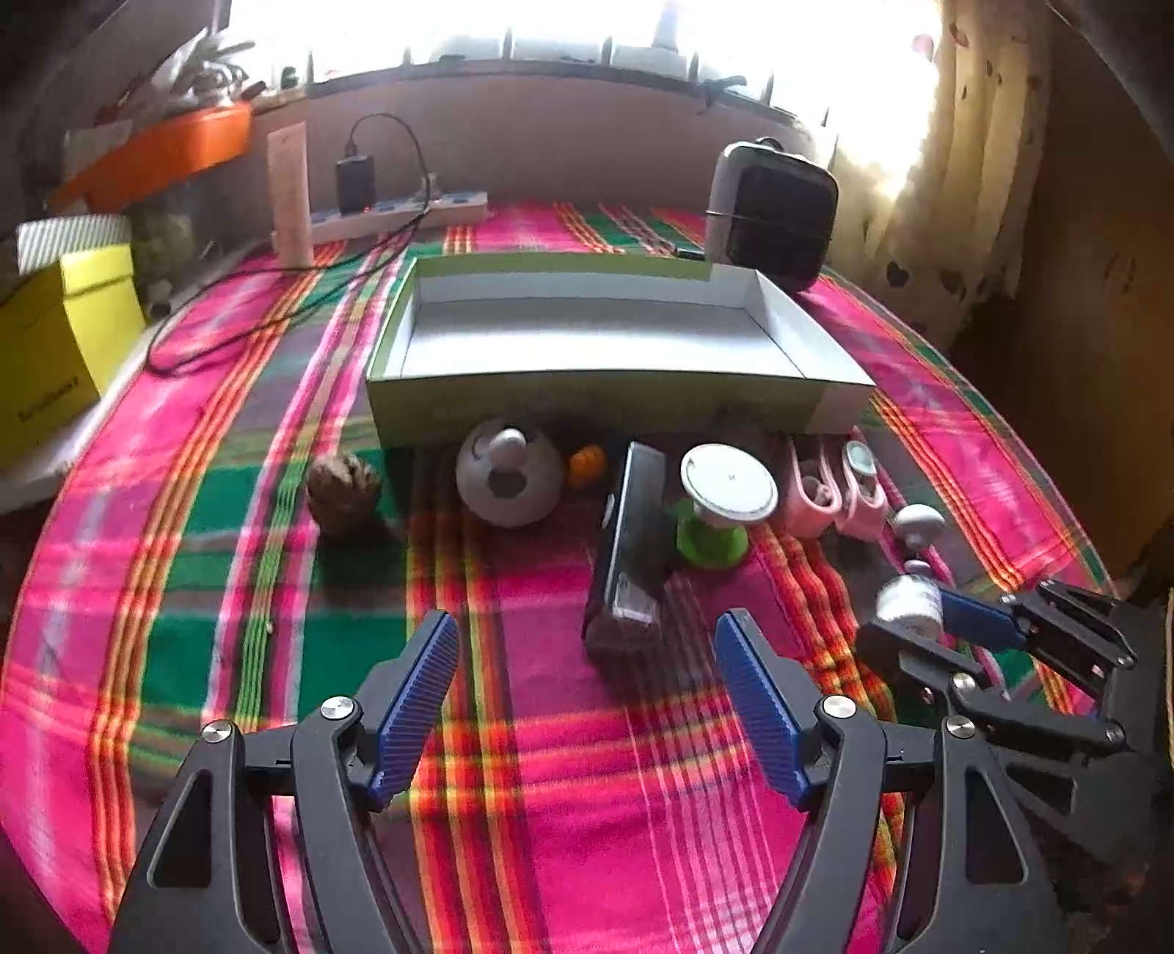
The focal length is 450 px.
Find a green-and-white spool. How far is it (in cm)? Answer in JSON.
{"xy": [723, 500], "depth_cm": 13.7}
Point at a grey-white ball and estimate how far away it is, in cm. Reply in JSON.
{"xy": [511, 474], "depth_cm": 15.3}
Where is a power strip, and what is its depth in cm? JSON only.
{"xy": [397, 213], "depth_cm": 38.2}
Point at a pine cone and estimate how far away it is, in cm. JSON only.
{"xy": [342, 485], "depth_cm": 13.5}
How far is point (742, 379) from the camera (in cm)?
18.0
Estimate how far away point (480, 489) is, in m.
0.148
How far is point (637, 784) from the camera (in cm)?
10.6
